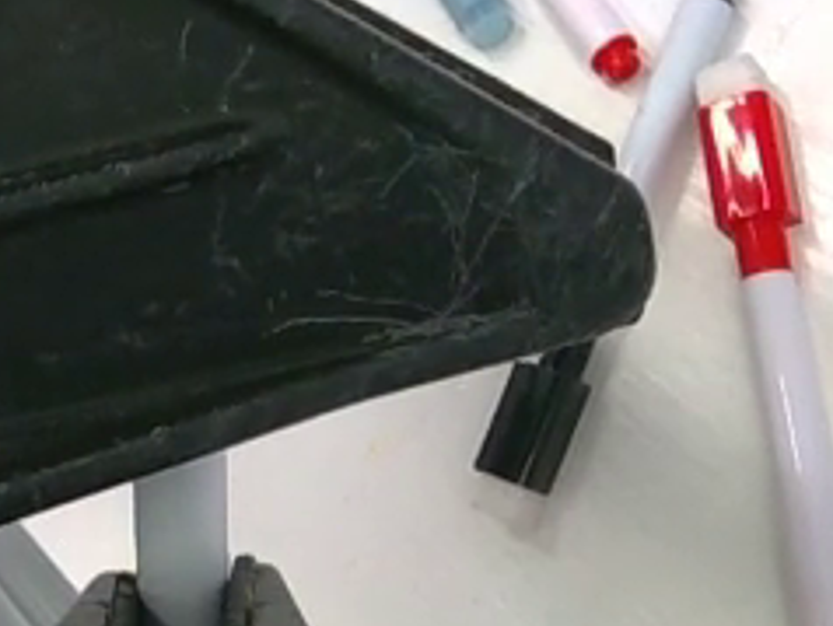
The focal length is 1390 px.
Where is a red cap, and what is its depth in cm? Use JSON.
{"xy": [740, 113], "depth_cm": 24.7}
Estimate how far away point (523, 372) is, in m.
0.27
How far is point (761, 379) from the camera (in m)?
0.24
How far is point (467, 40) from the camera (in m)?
0.30
